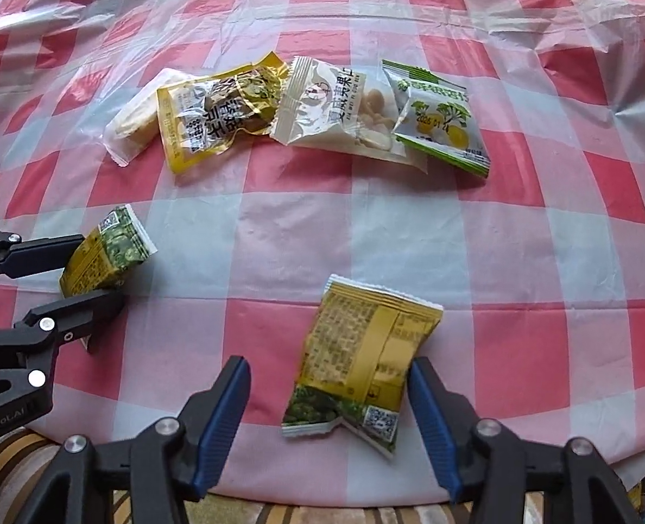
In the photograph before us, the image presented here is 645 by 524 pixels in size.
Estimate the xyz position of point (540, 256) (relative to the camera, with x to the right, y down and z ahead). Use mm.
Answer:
(115, -4, 150)

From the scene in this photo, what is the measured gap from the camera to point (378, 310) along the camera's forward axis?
116 mm

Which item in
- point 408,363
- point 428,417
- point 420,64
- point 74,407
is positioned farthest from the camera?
point 420,64

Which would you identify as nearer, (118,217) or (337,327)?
(337,327)

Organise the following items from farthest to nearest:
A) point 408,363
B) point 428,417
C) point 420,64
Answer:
point 420,64 → point 408,363 → point 428,417

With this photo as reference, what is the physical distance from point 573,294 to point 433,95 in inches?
5.12

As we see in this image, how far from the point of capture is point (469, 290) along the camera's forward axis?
0.146 meters

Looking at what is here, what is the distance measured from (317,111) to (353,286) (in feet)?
0.319

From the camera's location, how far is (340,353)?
112 mm

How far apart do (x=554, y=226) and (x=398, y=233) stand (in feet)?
0.309

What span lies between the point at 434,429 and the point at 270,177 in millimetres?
141

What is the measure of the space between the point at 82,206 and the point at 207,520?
195 mm

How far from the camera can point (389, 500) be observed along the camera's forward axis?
0.373ft

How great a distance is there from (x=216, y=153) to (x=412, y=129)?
10.8cm

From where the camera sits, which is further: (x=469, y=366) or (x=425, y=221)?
(x=425, y=221)

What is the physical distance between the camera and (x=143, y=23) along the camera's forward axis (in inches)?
10.18

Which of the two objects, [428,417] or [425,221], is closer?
[428,417]

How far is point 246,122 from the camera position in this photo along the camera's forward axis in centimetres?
17.5

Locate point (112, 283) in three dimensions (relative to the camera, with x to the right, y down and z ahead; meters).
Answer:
(-0.104, 0.010, 0.142)

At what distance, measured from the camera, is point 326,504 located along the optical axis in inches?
4.49

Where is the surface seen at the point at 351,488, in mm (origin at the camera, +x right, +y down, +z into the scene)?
(12, 95, 116)

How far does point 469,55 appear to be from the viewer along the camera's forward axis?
0.683 feet

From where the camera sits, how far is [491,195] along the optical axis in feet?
0.534
